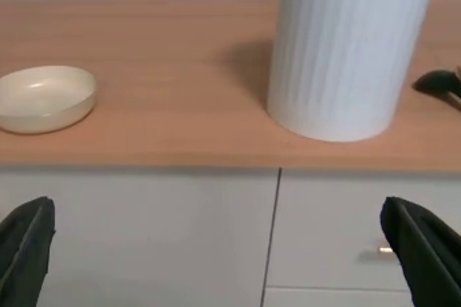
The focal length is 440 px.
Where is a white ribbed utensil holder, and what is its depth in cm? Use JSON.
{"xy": [349, 24], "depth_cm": 38.3}
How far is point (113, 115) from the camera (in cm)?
49.4
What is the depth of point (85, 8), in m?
0.773
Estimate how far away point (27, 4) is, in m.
0.791
